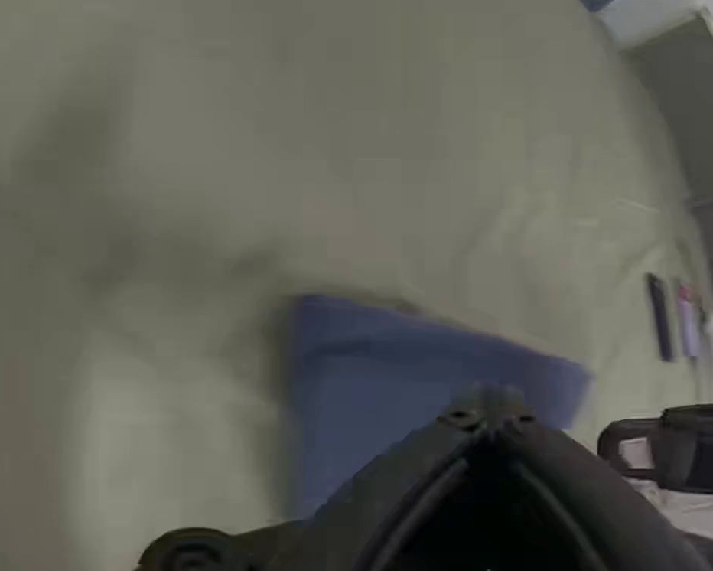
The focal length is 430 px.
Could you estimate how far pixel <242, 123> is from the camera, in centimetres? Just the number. 22.8
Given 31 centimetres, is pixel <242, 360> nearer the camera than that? Yes.
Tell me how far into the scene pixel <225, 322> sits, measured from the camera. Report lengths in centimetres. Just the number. 20.4
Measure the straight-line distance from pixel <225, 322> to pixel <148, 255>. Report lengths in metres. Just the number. 0.046
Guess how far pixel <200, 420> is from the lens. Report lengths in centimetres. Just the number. 18.7
